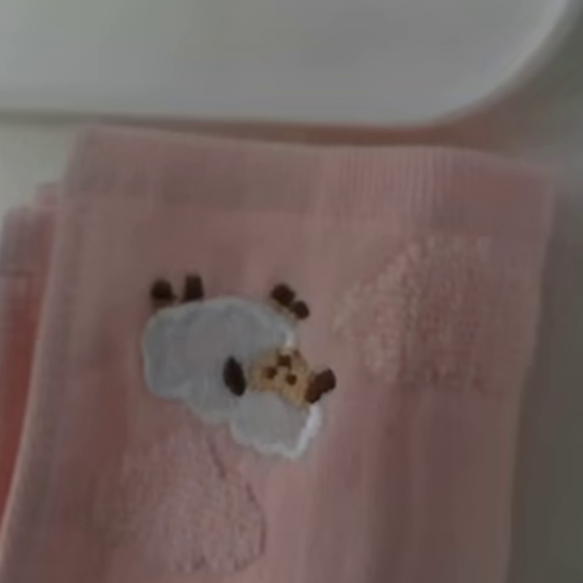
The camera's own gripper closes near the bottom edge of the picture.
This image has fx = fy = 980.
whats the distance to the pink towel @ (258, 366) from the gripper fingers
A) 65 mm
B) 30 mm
A

